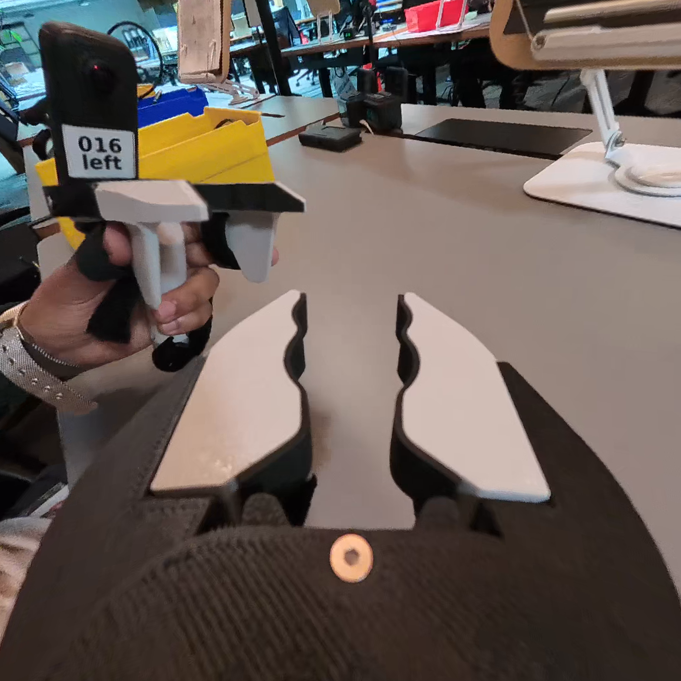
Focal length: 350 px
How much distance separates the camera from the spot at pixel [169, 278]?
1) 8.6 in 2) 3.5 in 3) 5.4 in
1) 8.6 in
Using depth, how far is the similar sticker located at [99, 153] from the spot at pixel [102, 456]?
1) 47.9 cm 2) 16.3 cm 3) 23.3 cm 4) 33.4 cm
3) 23.3 cm
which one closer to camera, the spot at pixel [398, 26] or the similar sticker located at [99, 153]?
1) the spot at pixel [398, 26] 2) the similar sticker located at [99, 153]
2) the similar sticker located at [99, 153]
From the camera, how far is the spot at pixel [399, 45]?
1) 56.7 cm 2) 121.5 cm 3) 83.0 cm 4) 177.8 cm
4) 177.8 cm
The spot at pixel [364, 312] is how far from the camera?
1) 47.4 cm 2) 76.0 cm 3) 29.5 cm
3) 29.5 cm
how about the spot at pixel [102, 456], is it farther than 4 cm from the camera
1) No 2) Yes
2) Yes
